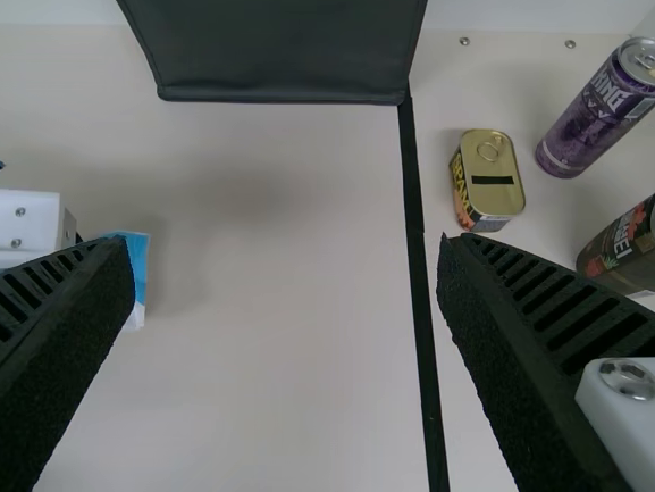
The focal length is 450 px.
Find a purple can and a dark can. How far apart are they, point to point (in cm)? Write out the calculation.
Purple can: pixel (638, 76), depth ≈ 37.1 cm
Dark can: pixel (632, 258), depth ≈ 37.1 cm
Offset across the image ≈ 15.3 cm
Depth offset = 37.1 − 37.1 = 0.0 cm
Straight-line distance = √(offset across the image² + depth offset²) = √(15.3² + 0.0²) = 15.3 cm
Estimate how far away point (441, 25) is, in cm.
59.2
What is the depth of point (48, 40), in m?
0.574
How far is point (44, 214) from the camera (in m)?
0.285
